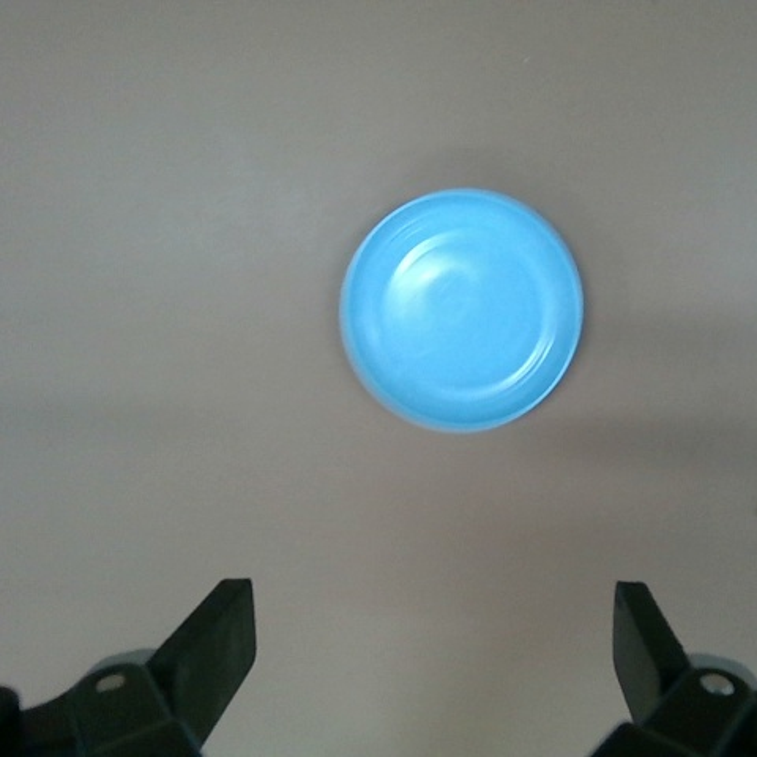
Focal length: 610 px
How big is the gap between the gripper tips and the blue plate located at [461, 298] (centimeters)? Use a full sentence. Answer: The distance separating the blue plate from the fingertips is 38.8 centimetres.
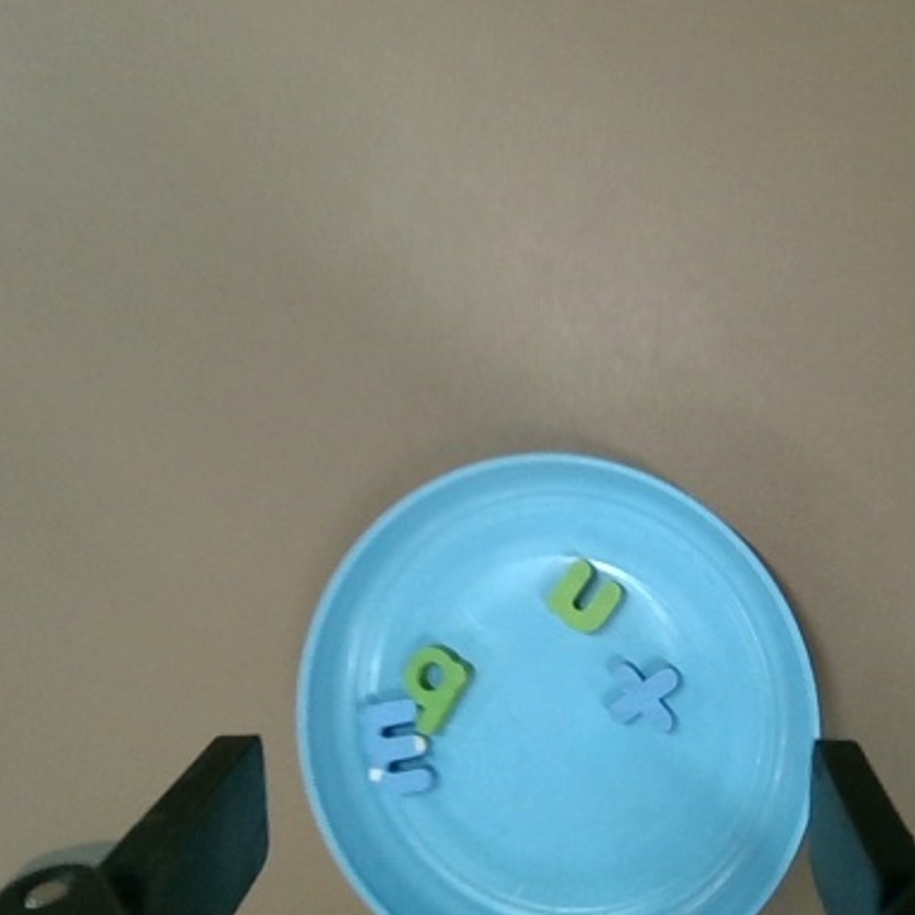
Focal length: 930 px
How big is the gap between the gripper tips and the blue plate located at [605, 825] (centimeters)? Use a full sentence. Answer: The distance separating the blue plate from the fingertips is 20.9 centimetres.
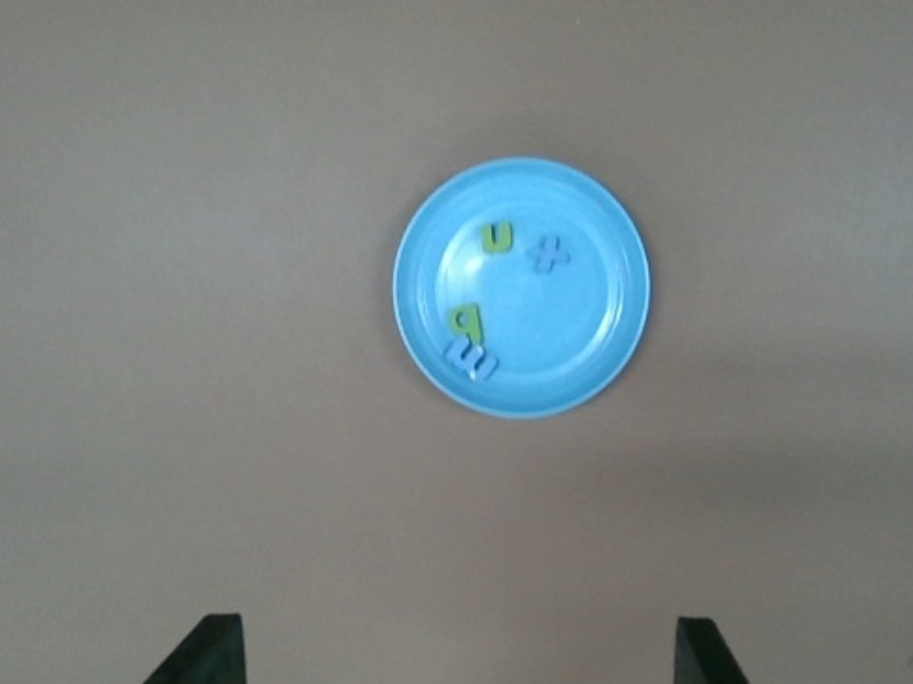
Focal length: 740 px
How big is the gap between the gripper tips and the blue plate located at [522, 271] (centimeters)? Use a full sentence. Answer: The distance separating the blue plate from the fingertips is 44.9 centimetres.
